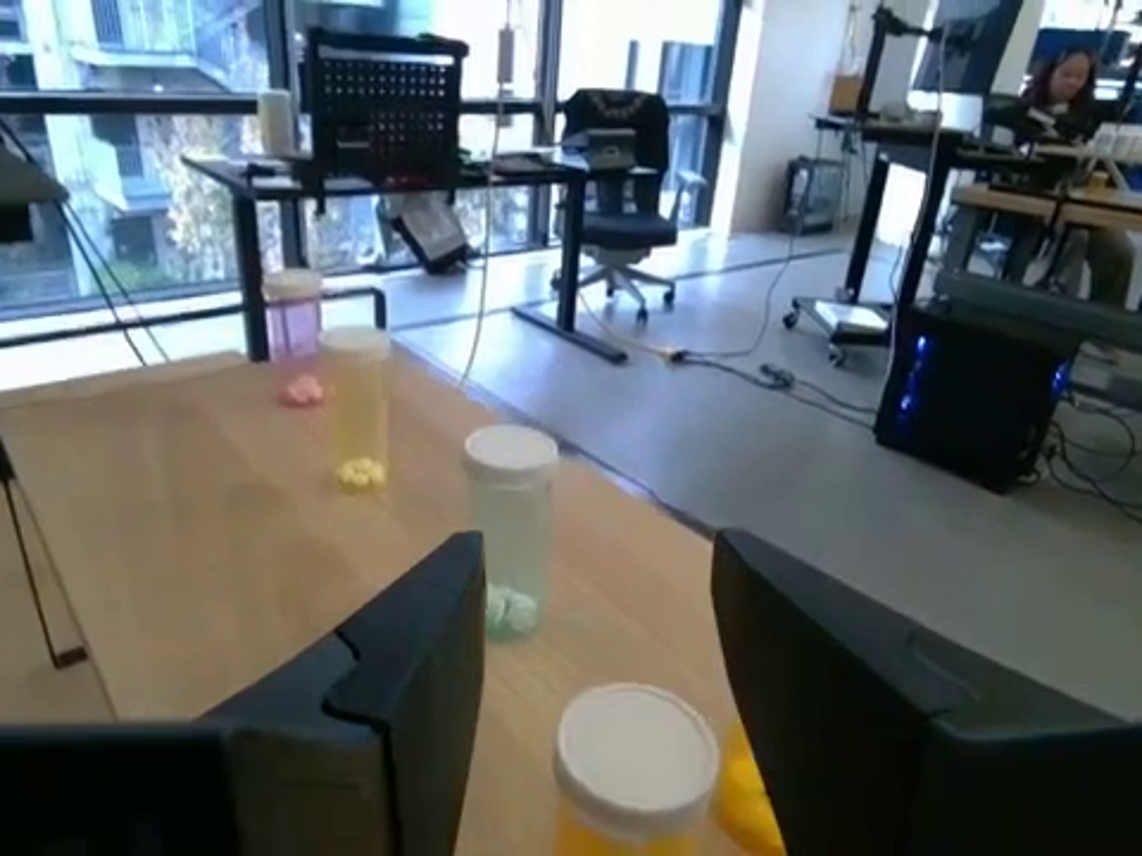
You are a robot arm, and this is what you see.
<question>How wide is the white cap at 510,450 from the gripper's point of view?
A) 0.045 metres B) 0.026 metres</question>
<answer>B) 0.026 metres</answer>
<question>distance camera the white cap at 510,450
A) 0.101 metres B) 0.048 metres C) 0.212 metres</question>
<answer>C) 0.212 metres</answer>
